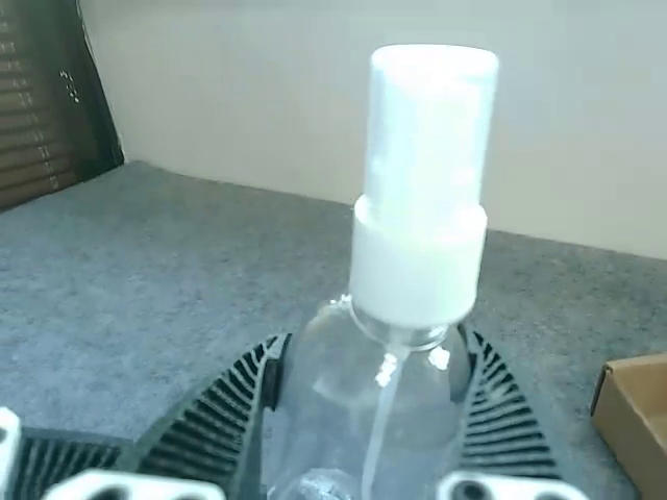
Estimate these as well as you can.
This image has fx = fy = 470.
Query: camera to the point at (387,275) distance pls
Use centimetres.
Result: 8.6
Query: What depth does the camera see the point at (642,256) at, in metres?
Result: 0.406
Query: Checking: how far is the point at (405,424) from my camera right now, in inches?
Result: 3.7
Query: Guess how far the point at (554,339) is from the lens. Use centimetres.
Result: 32.6
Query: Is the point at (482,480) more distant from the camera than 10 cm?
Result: no
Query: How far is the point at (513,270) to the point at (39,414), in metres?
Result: 0.366
